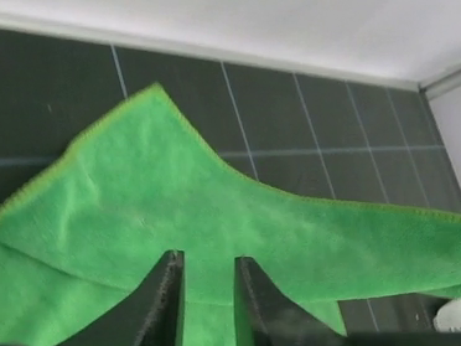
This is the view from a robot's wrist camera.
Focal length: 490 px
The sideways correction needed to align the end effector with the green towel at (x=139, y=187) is 4.7 cm to the left.
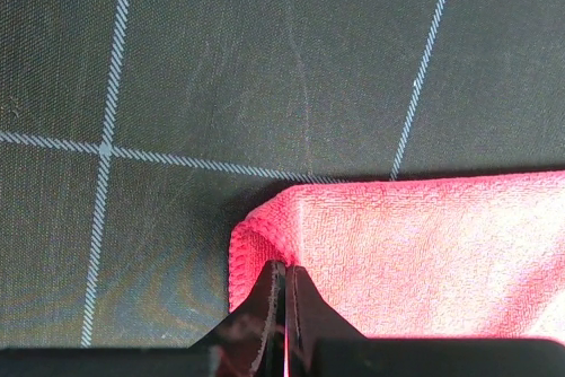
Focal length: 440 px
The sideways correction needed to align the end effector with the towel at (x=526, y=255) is 11.3 cm to the right.
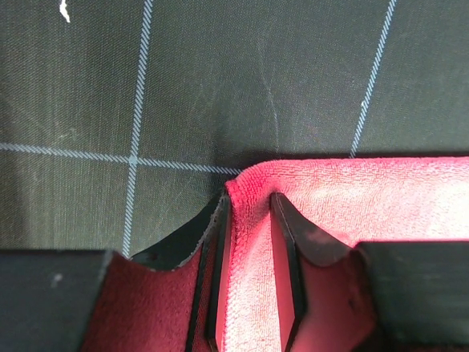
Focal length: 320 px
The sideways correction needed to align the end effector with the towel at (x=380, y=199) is 6.8 cm to the right.
